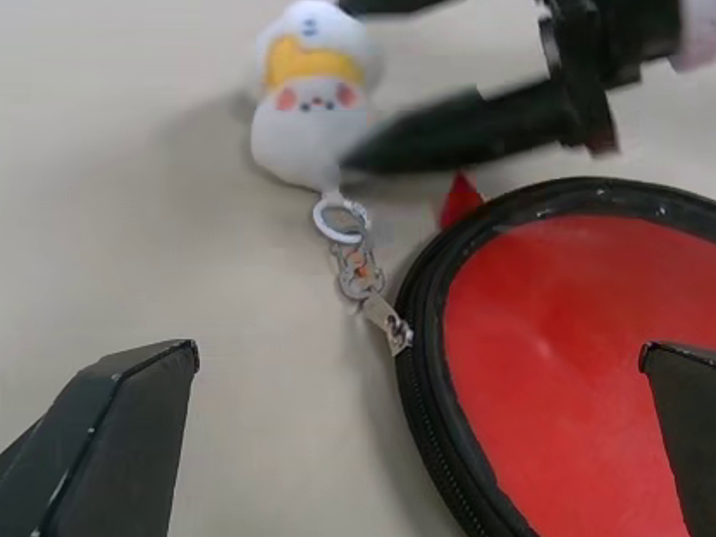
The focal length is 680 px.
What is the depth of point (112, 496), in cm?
7.0
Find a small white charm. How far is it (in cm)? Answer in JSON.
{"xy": [305, 90], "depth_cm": 24.2}
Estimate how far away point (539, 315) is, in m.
0.219
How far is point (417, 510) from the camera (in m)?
0.183
